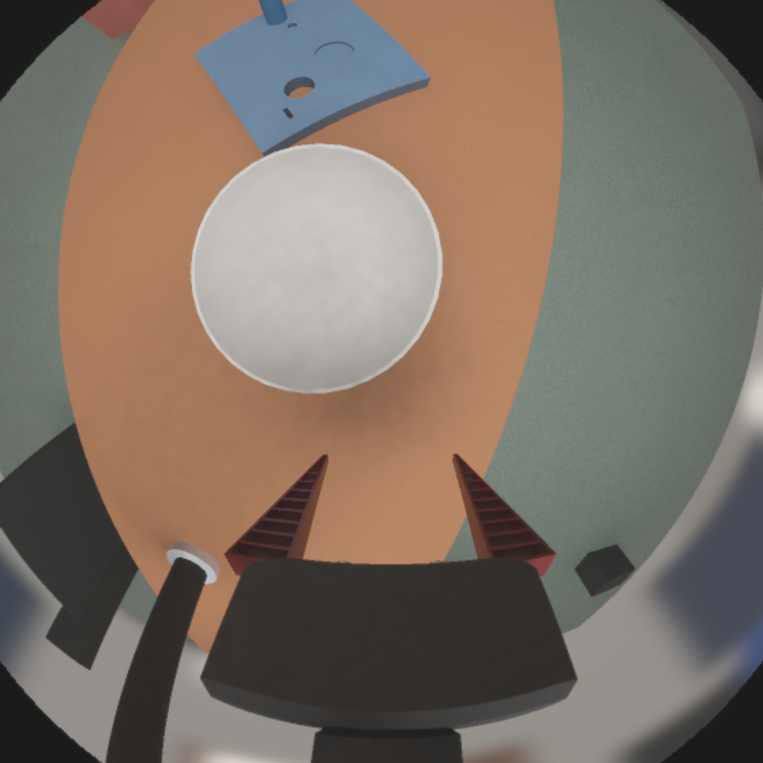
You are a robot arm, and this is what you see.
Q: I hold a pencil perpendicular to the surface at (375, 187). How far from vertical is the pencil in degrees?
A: 50
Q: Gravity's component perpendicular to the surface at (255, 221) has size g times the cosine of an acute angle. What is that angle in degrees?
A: 38
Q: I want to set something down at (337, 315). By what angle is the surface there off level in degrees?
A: 5
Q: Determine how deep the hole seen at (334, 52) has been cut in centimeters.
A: 0.3
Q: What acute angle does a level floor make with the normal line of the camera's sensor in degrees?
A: 69
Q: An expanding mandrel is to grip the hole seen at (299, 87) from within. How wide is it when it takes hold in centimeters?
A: 2.6
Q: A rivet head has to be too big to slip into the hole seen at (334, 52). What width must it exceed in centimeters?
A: 3.5
